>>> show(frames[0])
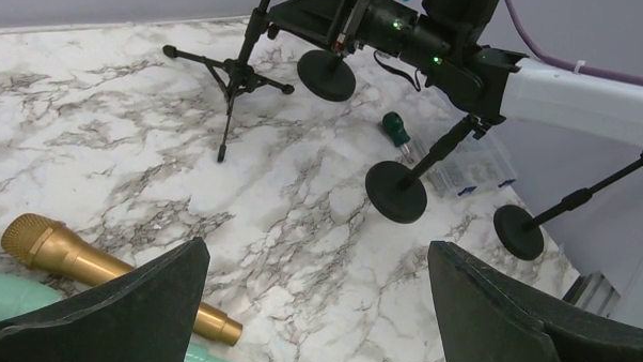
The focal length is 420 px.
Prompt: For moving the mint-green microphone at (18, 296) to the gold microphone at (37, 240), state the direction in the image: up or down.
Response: up

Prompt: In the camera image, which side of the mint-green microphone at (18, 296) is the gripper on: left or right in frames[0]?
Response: right

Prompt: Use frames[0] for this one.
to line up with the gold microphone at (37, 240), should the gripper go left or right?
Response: left

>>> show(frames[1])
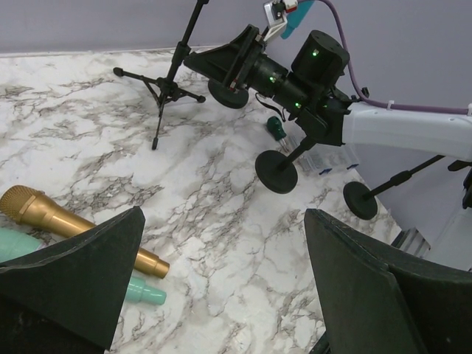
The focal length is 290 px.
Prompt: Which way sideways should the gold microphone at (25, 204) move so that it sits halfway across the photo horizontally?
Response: right

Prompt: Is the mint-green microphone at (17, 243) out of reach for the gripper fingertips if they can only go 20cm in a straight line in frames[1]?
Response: yes

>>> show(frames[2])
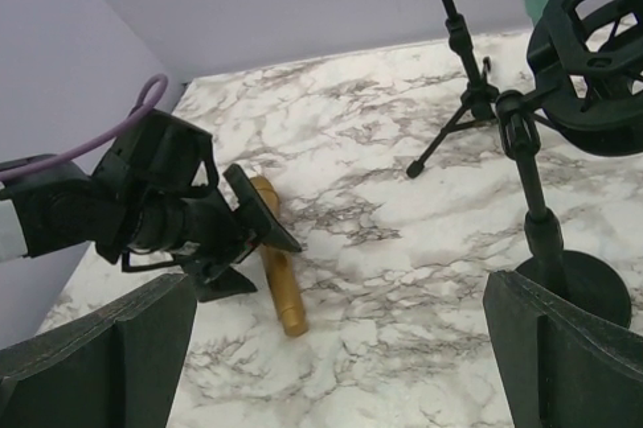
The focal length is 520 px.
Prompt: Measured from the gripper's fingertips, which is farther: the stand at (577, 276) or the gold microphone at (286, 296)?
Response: gold microphone

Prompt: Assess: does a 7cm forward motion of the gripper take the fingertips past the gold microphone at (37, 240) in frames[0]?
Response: no

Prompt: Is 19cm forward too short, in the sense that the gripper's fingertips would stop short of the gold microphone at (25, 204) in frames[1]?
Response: no

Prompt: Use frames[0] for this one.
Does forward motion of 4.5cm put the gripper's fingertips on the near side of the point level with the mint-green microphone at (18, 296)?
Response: yes

